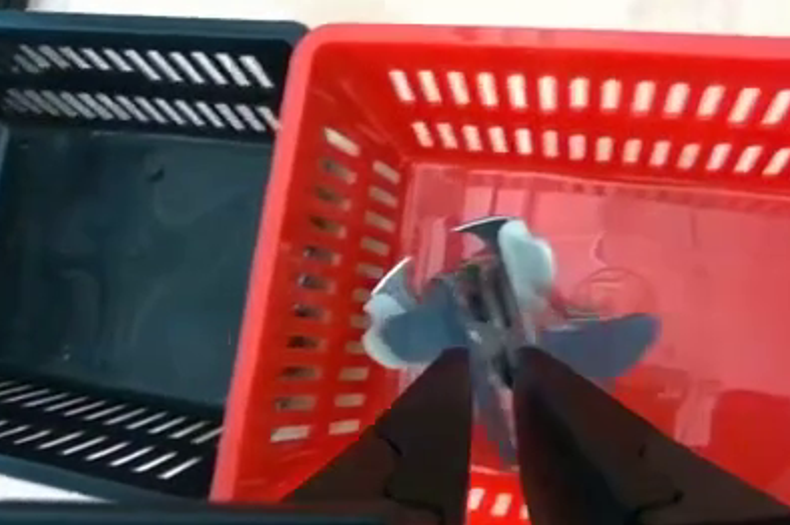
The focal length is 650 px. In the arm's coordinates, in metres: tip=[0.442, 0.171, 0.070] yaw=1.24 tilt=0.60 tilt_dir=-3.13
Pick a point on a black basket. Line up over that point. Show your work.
Black basket: pixel (29, 149)
Going straight down, the gripper lands at: (526, 387)
Error right in the image ≈ -0.168 m
Error up in the image ≈ 0.083 m
Image right, in the arm's axes = (cos(yaw), sin(yaw)) = (cos(1.24), sin(1.24)) = (0.325, 0.946)
Image up, in the arm's axes = (-sin(yaw), cos(yaw)) = (-0.946, 0.325)
Move = error right * image right + error up * image up = -0.168 * (0.325, 0.946) + 0.083 * (-0.946, 0.325) = (-0.133, -0.132) m
Target = tip + move = (0.442, 0.171) + (-0.133, -0.132) = (0.309, 0.039) m
Length of the move = sqrt((-0.133)^2 + (-0.132)^2) = 0.187 m
Lined up before moving (within 0.02 m)? 0.187 >= 0.02, so no
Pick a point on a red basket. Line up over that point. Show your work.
Red basket: pixel (786, 193)
Going straight down, the gripper lands at: (526, 387)
Error right in the image ≈ 0.070 m
Error up in the image ≈ 0.048 m
Image right, in the arm's axes = (cos(yaw), sin(yaw)) = (cos(1.24), sin(1.24)) = (0.325, 0.946)
Image up, in the arm's axes = (-sin(yaw), cos(yaw)) = (-0.946, 0.325)
Move = error right * image right + error up * image up = 0.070 * (0.325, 0.946) + 0.048 * (-0.946, 0.325) = (-0.023, 0.082) m
Target = tip + move = (0.442, 0.171) + (-0.023, 0.082) = (0.419, 0.253) m
Length of the move = sqrt((-0.023)^2 + 0.082^2) = 0.085 m
Lined up before moving (within 0.02 m)? 0.085 >= 0.02, so no
